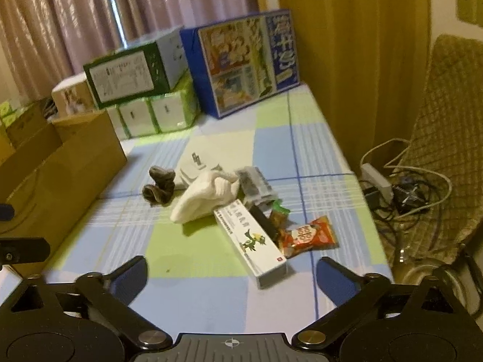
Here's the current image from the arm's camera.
### Please estimate how far the brown cardboard box at (51,179) lies from the long white carton at (263,259).
[1] 357 millimetres
[2] 746 millimetres
[3] 171 millimetres
1

### The long white carton: how wide?
[1] 9 millimetres
[2] 39 millimetres
[3] 19 millimetres
[4] 5 millimetres
2

